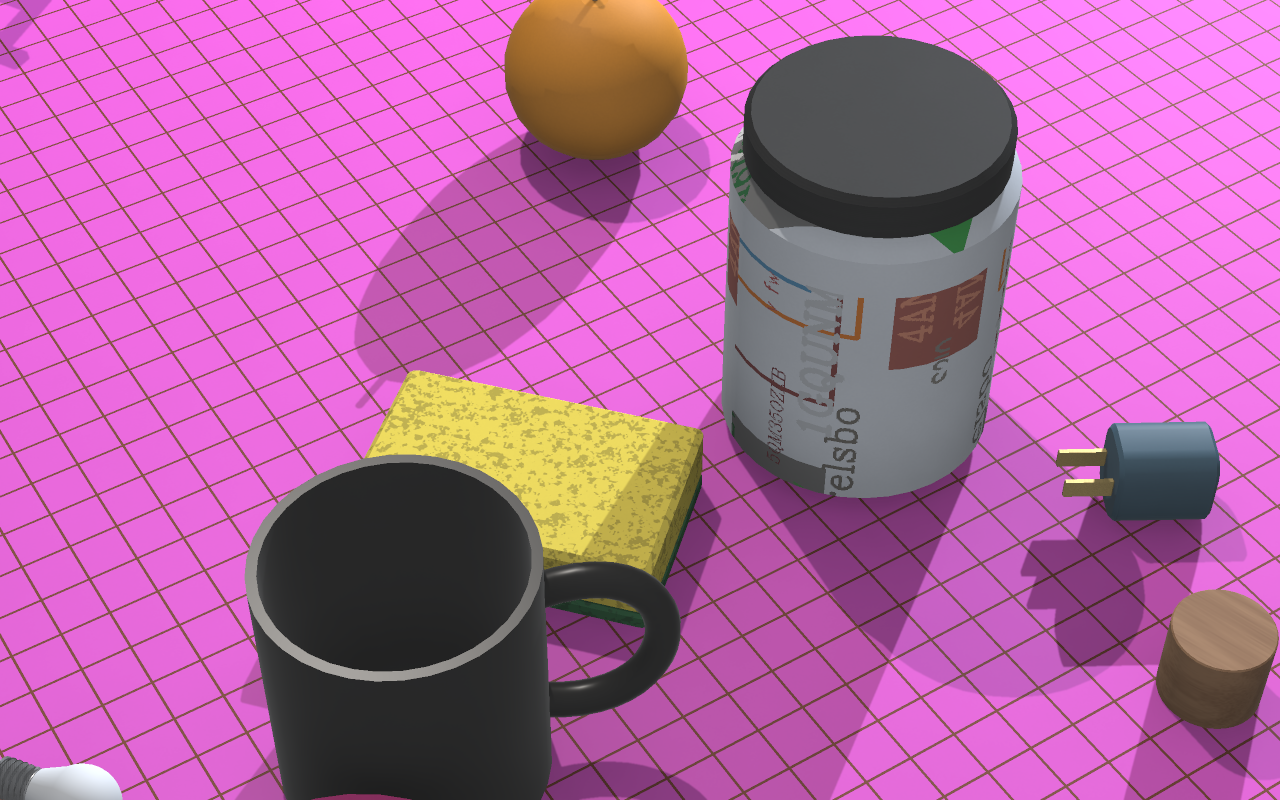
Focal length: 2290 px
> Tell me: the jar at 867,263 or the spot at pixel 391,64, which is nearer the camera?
jar at 867,263
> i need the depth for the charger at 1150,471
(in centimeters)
69.4
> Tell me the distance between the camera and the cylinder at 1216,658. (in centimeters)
64.2
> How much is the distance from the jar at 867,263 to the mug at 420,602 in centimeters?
16.0
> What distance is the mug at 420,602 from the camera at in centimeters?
65.6
